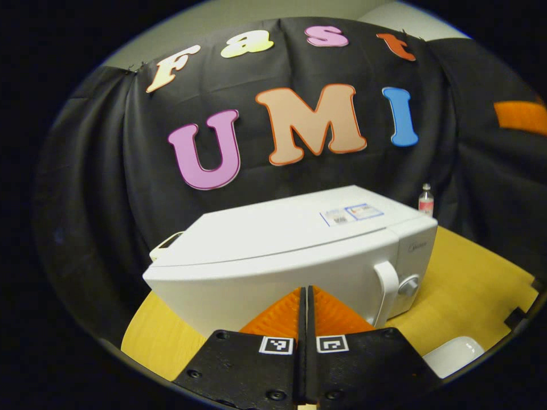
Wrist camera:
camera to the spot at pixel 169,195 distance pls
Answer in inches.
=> 24.7 in
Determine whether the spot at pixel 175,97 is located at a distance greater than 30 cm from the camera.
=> yes
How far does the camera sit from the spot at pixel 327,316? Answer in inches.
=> 3.5 in
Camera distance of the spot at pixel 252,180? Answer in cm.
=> 60.5 cm
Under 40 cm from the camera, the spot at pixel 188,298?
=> yes
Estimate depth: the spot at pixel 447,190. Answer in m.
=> 0.538 m
